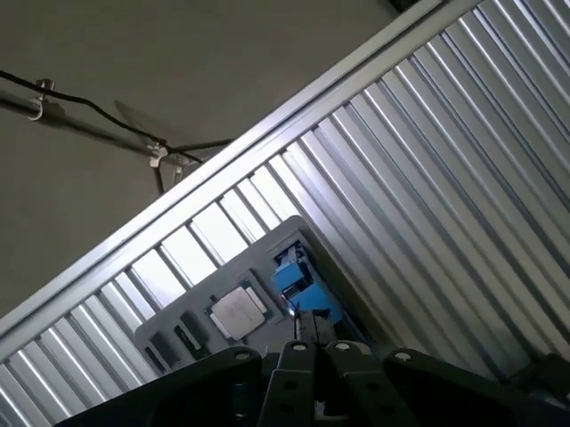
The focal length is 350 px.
Q1. Depth reading at point x=111, y=138 (centimeters)? Number only.
A1. 62.7

Q2. Is point x=305, y=34 more remote from the camera than point x=297, y=159?
A2. Yes.

Q3. Answer this for the image: point x=183, y=14 closer to the camera than point x=396, y=318?
A3. No.

Q4. I'm wondering how far point x=305, y=34 is from point x=434, y=324. Answer in centimeters. Number only.
A4. 104.8

Q5. What's the distance from my viewpoint to point x=434, y=324 (centimeters)? Number only.
A5. 35.3

